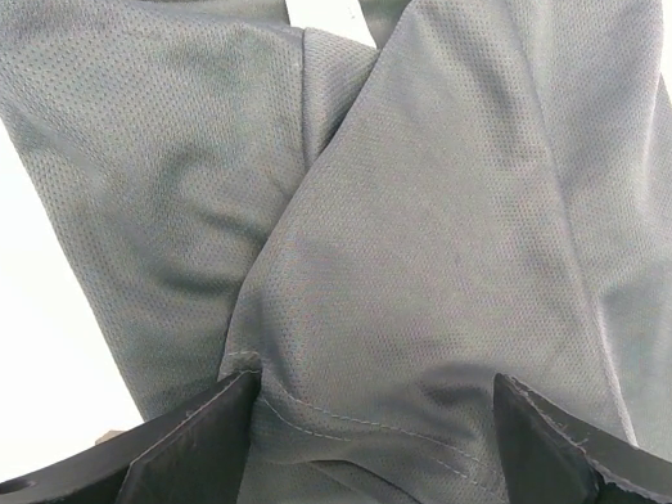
To put the grey cloth seen at (447, 207) where the tiny white label is, should it go right or left in the photo?
Answer: left
After the gripper moves 10 centimeters in its pointing direction, are the fingertips short of the point level with the grey cloth seen at (447, 207)?
Answer: no
To reach the tiny white label, which vertical direction in the picture must the grey cloth seen at (447, 207) travel?
Answer: up
